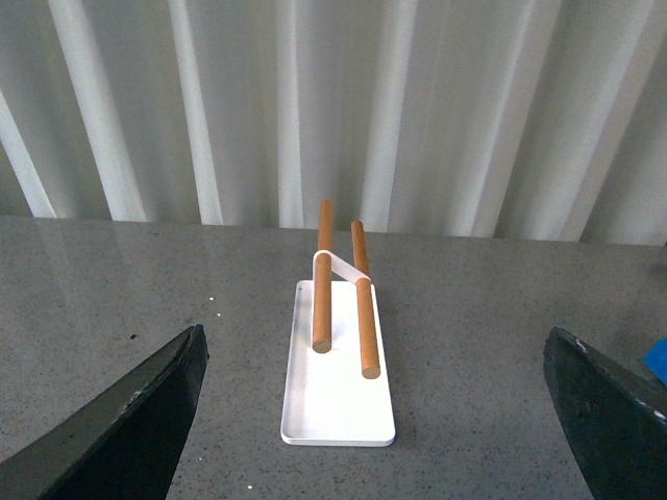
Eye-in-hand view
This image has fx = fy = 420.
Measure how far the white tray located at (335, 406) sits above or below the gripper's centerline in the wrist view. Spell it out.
down twenty-six centimetres

